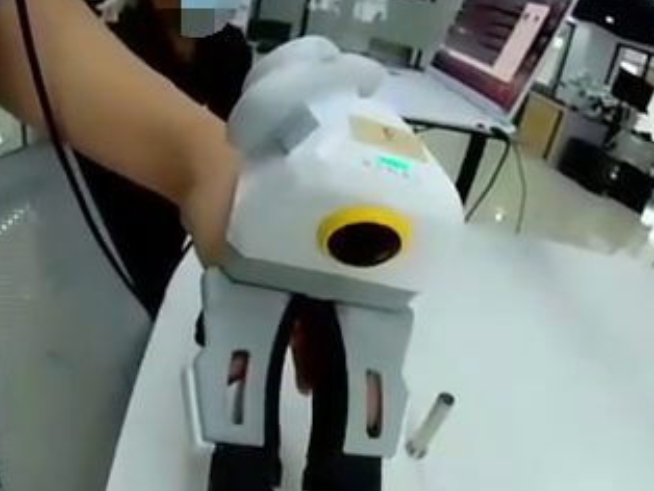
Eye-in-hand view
Pixel (563, 154) lies at roughly 434 cm from the camera.
In camera coordinates, pixel (577, 61) has a depth of 484 cm.
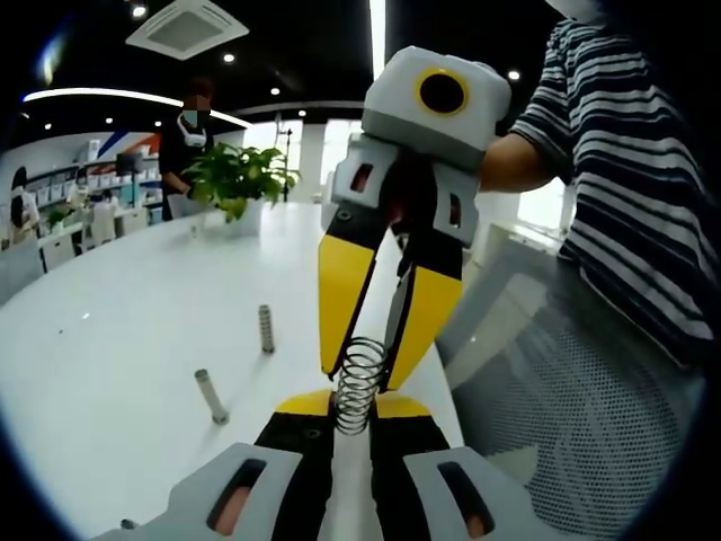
The person near (192, 125) lies at roughly 90 cm from the camera.
In camera coordinates, pixel (286, 466) has a depth of 5 cm.
